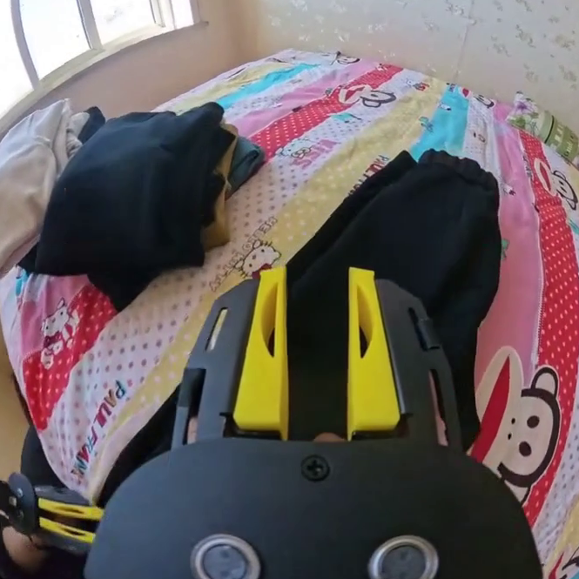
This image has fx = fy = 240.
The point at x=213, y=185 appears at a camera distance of 0.320m.
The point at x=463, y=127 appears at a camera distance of 0.506m.
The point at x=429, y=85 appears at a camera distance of 0.666m.
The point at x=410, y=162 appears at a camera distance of 0.356m.
